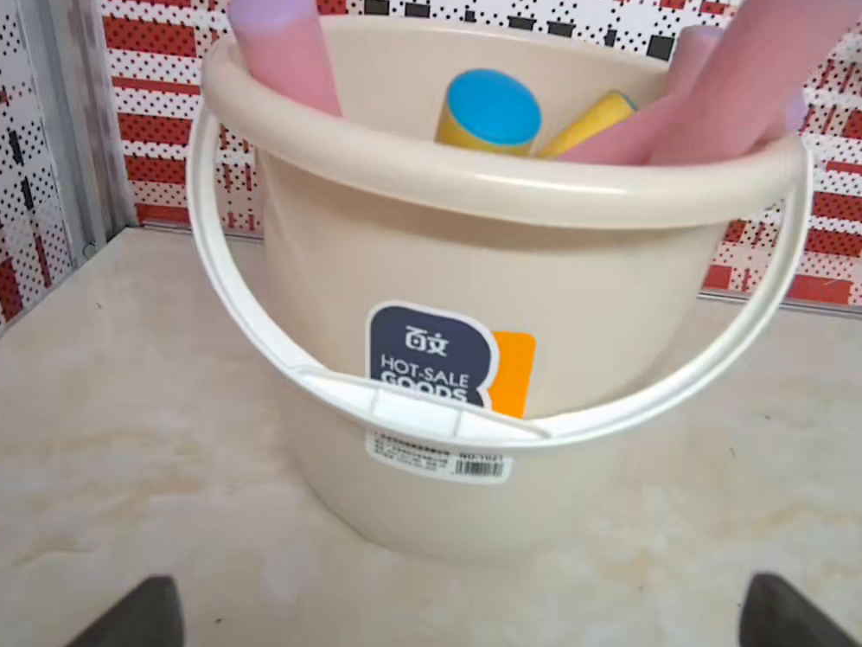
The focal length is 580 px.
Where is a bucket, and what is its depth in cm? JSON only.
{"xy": [484, 287], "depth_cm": 15.7}
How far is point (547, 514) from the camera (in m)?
0.228
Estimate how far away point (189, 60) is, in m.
0.448
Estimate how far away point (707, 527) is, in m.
0.291
